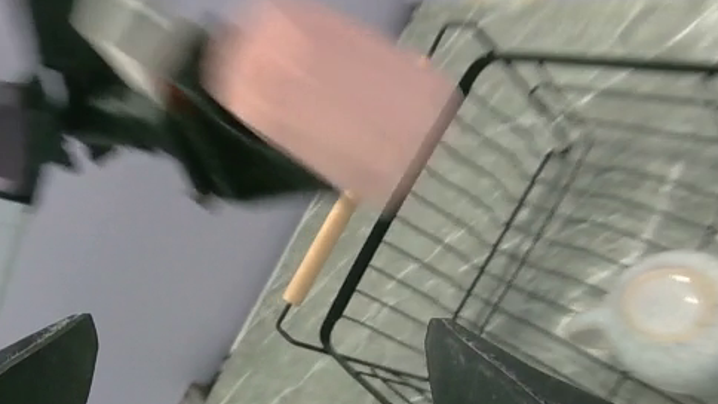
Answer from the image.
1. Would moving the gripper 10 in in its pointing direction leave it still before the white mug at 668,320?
No
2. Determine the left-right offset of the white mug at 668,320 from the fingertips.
Looks like 25.5 cm to the right.
